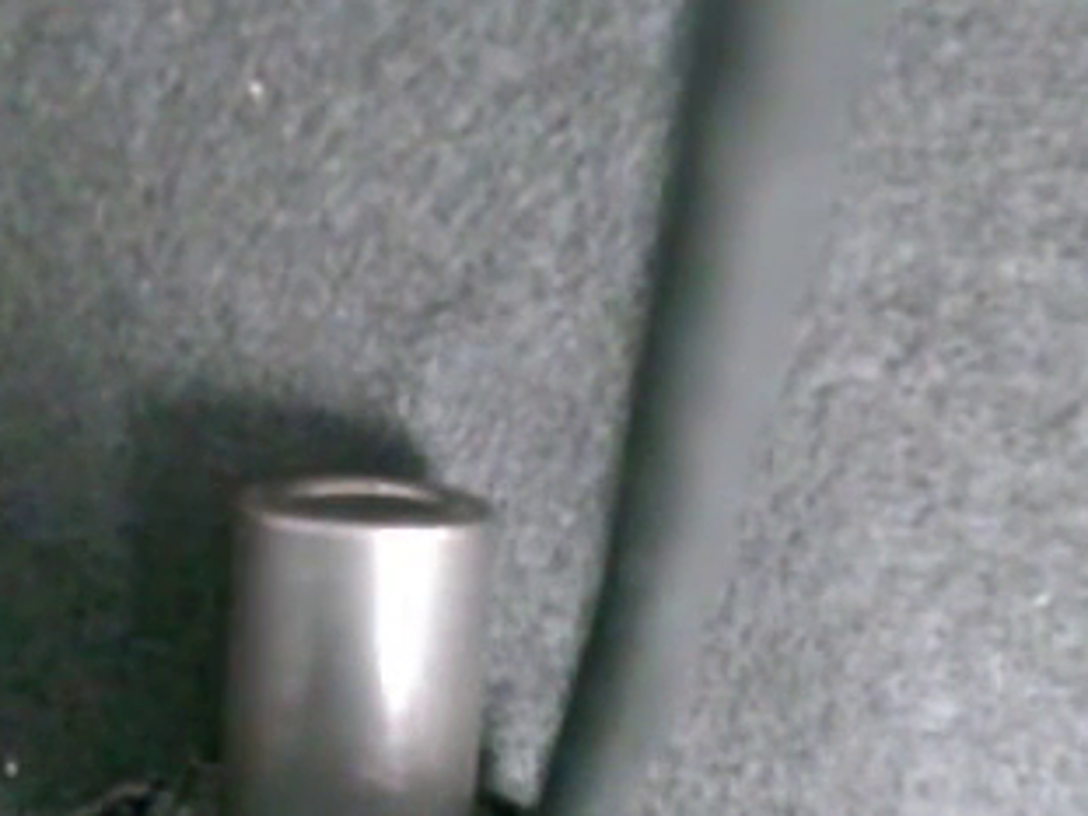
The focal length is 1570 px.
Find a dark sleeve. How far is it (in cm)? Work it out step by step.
Position in the image: (344, 740)
Edges: (221, 736), (480, 752)
Span in the image = sqrt((480 - 221)**2 + (752 - 736)**2) = 259 px
Physical span ~ 2.2 cm
Distance from the camera = focal length * physical span / span in the image = 1570 * 2.2 / 259 = 13.3 cm
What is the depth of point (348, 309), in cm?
16.7
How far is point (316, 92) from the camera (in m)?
0.16
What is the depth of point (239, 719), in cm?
13.3
